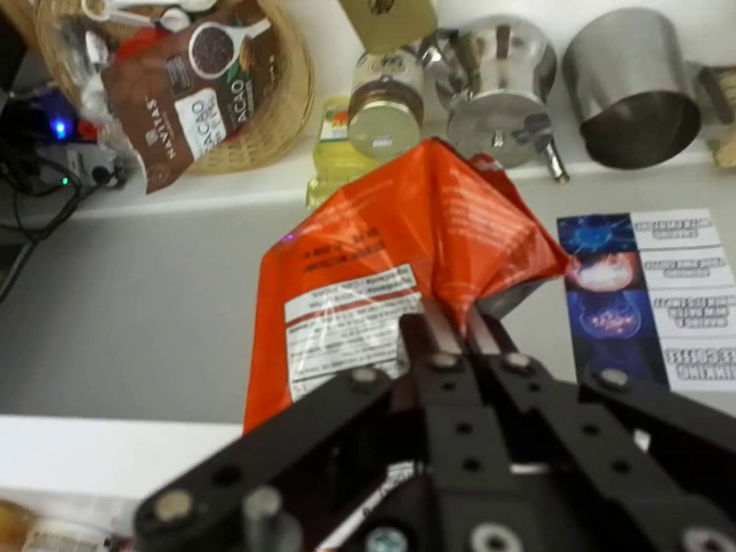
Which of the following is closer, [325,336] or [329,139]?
[325,336]

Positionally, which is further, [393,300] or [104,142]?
[104,142]

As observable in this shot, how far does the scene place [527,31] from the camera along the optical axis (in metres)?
0.562

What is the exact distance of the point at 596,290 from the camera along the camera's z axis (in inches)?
20.78

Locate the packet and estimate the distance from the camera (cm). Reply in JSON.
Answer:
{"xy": [340, 261], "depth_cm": 18.0}

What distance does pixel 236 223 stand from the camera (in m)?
0.675

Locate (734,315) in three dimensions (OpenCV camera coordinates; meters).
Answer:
(0.306, 0.033, 0.487)

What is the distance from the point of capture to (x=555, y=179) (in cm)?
59.6

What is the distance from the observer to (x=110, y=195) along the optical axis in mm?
746

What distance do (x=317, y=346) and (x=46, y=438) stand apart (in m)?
0.226

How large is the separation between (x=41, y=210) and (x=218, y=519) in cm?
80.2

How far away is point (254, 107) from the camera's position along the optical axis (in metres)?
0.610

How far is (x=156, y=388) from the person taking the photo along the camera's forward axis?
0.565 m

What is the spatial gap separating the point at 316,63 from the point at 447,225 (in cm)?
51.8

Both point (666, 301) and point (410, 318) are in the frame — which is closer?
point (410, 318)

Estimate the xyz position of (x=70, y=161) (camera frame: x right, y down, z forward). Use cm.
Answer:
(-39.0, -15.0, 71.9)

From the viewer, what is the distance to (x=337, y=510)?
113 millimetres

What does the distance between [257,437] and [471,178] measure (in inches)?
4.33
